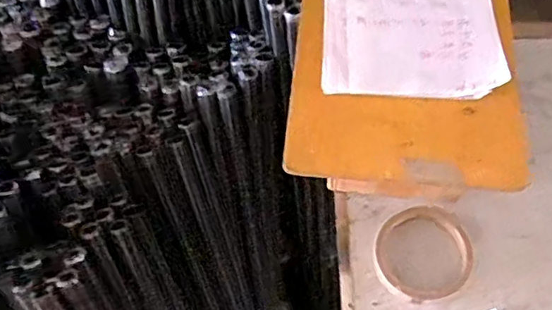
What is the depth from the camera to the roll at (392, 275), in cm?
51.5
